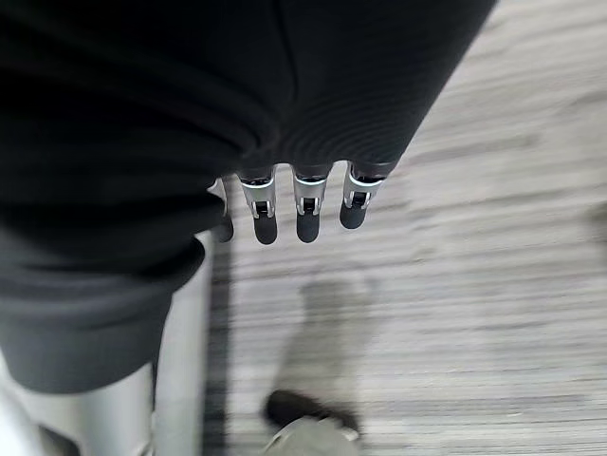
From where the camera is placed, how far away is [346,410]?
53.9 cm

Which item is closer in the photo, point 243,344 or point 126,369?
point 126,369

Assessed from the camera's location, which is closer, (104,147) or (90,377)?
(104,147)

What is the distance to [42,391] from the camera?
75 mm

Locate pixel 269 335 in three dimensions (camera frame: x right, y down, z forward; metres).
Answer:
(-0.039, 0.186, 0.599)

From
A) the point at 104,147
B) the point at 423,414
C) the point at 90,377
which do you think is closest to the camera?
the point at 104,147

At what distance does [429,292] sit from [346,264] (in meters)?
0.158

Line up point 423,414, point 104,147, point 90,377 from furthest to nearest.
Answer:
point 423,414 > point 90,377 > point 104,147

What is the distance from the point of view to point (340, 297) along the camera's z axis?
58.6 centimetres

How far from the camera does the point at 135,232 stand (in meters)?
0.057

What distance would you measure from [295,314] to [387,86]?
562 millimetres

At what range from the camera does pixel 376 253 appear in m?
0.591

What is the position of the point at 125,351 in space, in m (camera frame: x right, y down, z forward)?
(-0.041, 0.027, 0.075)

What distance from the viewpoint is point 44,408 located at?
8.3 centimetres

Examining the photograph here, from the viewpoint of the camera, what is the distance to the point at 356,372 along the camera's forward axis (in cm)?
55.2

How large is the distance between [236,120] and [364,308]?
21.91 inches

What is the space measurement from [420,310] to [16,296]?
58.9 cm

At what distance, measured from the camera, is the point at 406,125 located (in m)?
0.079

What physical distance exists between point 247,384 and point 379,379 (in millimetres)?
252

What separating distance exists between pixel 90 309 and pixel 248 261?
0.583 metres

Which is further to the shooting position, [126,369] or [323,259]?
[323,259]

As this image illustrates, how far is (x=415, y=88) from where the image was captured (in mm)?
64

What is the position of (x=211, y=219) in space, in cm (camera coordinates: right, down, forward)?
(-1.9, -0.5, 7.2)
